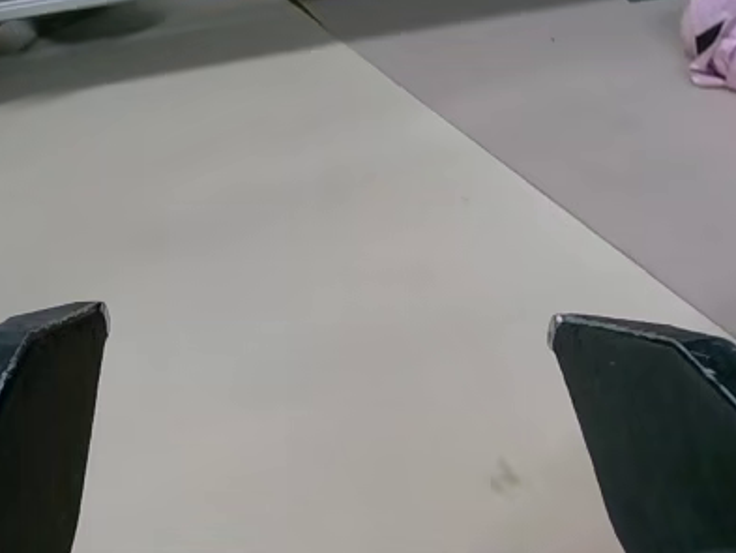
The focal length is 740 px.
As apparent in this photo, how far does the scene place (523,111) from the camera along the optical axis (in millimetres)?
405

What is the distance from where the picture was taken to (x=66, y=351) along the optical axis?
8.3 centimetres

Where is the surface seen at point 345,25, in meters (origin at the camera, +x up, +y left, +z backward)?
(0.157, 0.014, -0.467)

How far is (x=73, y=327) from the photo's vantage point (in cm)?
8.6

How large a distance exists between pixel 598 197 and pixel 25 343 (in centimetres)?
31.7

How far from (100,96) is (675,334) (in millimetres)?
394

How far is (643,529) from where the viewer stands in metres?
0.087

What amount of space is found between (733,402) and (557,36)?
426mm

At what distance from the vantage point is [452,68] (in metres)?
0.435

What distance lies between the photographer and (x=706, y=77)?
41.7 centimetres

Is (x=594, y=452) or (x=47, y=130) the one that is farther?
(x=47, y=130)

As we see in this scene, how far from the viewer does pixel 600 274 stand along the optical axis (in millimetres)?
317

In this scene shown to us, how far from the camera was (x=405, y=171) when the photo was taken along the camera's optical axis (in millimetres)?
367

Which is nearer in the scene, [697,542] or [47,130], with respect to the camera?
[697,542]

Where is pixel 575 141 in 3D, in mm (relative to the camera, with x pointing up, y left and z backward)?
(67, -103, -386)

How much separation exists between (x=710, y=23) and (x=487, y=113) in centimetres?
12.2

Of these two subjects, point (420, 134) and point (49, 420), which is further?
point (420, 134)

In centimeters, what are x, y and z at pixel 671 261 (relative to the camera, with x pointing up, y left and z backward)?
(0.6, -12.5, -32.4)

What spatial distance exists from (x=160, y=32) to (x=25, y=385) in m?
0.438

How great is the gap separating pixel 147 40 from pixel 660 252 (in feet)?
1.058

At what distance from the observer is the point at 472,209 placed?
347mm
